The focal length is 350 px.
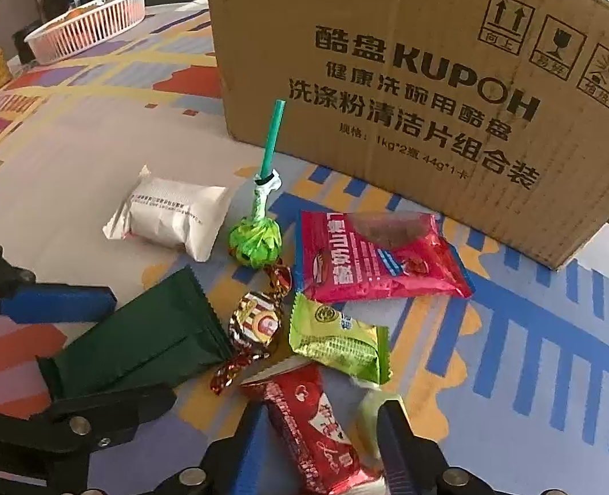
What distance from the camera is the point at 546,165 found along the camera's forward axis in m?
0.131

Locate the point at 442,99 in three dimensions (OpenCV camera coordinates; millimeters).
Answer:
(60, -69, 140)

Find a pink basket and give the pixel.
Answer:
[88,24]

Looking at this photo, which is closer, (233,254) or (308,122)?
(233,254)

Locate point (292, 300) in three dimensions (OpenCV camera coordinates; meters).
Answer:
(-0.005, 0.022, 0.146)

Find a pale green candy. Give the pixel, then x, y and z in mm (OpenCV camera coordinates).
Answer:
(367, 419), at (23, 63, 118)

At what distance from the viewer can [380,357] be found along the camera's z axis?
0.130 meters

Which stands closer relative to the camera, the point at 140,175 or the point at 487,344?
the point at 487,344

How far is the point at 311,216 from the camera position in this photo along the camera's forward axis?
17.7cm

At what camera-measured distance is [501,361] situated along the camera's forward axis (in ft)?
0.459

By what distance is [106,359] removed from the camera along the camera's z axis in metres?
0.131

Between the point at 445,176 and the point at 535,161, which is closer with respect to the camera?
the point at 535,161

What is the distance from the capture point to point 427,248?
16.1 centimetres

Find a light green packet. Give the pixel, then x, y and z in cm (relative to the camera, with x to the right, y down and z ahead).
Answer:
(335, 340), at (1.2, 3.5, 12.8)

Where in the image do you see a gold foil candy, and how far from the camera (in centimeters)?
(256, 322), 13.4 centimeters

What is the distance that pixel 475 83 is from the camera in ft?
0.411

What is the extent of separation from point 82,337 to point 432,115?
0.191m

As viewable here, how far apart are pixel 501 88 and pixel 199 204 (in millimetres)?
147

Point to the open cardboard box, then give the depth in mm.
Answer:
(430, 93), 142 mm

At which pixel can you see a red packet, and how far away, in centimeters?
(317, 438), 10.5 centimeters

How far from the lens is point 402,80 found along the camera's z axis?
14.4 centimetres

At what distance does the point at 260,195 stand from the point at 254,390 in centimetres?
8.1
